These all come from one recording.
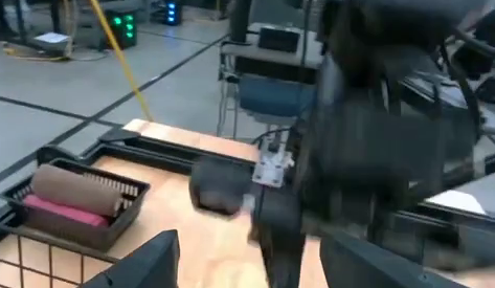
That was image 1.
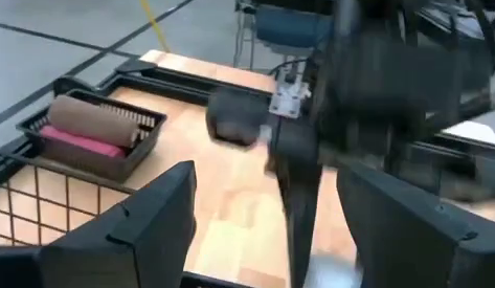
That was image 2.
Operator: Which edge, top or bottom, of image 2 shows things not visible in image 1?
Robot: bottom
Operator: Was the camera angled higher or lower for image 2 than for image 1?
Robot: lower
